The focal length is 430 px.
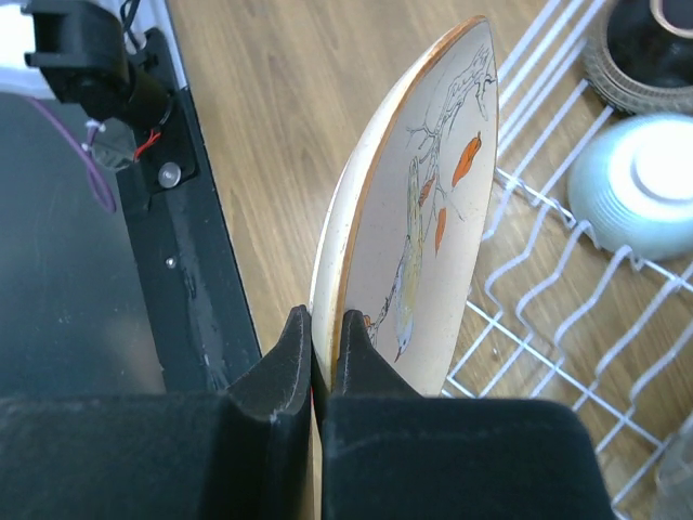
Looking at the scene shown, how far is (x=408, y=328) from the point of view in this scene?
21.4cm

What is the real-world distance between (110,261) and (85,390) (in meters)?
0.158

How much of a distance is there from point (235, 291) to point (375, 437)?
0.445 m

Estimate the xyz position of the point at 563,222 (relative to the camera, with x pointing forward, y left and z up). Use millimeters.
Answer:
(368, -186, 35)

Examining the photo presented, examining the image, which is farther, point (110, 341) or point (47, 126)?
point (47, 126)

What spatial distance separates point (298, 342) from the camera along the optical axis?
0.108 m

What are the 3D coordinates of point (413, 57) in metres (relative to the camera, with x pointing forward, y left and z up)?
(0.419, -0.063, 0.202)

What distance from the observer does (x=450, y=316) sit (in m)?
0.261

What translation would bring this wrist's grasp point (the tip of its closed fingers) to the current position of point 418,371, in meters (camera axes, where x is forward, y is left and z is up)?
(0.081, -0.043, -0.039)

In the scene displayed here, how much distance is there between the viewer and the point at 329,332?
105 mm

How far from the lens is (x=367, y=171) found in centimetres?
10.5

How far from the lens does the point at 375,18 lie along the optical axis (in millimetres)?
434

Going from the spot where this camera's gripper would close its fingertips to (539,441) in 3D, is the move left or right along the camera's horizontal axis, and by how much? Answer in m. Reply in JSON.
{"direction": "right", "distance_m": 0.020}

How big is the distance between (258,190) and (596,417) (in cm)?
38.3

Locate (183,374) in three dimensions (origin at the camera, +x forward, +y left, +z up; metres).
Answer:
(0.467, 0.183, -0.123)

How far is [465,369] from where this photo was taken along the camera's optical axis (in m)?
0.382

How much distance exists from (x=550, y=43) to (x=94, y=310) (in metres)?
0.569

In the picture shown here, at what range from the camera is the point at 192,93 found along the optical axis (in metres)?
0.495

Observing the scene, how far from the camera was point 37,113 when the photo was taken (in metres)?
0.563

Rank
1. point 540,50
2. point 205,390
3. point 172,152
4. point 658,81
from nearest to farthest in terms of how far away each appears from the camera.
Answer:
point 658,81 → point 540,50 → point 205,390 → point 172,152

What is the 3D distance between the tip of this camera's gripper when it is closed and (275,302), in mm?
303

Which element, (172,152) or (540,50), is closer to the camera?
(540,50)

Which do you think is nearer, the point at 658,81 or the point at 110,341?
the point at 658,81

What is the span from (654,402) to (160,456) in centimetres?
41.3

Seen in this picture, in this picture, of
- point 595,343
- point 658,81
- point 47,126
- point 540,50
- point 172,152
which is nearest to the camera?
point 658,81

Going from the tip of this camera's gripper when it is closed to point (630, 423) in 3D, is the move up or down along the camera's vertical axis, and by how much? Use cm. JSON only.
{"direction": "down", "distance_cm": 11.0}

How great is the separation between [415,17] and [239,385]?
44.1 centimetres
